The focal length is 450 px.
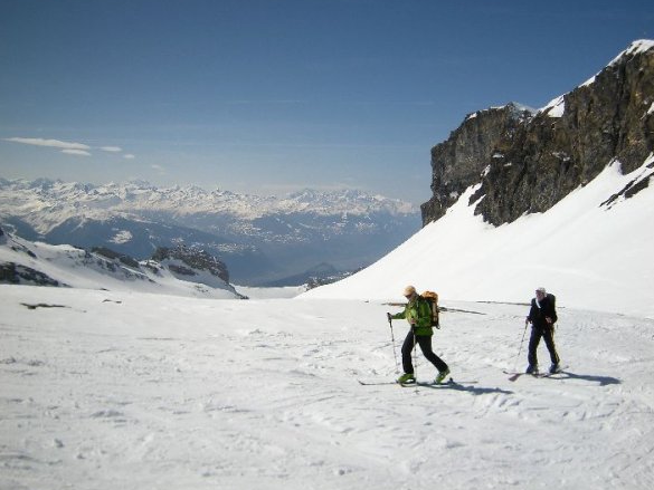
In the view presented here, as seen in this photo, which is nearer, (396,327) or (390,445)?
(390,445)

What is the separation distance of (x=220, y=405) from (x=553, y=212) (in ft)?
199

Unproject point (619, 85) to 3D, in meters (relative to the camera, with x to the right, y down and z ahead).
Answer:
(38.05, -20.76, 59.51)

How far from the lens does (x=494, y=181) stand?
257ft

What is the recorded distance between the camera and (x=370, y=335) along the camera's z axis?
17639mm

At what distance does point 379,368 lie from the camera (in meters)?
13.0

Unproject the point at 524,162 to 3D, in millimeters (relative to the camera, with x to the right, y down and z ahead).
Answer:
(32457, -13554, 74831)

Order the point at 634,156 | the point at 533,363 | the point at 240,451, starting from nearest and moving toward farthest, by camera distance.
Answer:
the point at 240,451 → the point at 533,363 → the point at 634,156

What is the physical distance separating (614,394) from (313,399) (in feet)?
23.1

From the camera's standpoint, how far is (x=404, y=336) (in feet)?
59.3

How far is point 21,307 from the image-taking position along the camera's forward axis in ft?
65.3

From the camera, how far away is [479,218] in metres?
80.2

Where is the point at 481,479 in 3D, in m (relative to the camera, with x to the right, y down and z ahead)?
(2.25, 3.43, 6.63)

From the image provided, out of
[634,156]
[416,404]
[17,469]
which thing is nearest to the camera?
[17,469]

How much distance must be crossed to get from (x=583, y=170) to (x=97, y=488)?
227 ft

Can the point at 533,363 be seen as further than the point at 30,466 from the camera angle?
Yes

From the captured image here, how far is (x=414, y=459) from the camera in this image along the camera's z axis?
23.2ft

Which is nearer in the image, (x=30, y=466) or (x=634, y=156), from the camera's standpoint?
(x=30, y=466)

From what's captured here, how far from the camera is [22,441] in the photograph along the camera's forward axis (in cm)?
646

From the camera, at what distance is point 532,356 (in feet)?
40.3

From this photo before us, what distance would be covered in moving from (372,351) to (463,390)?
4592 mm

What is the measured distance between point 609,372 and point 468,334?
5.98 meters

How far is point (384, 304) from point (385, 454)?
798 inches
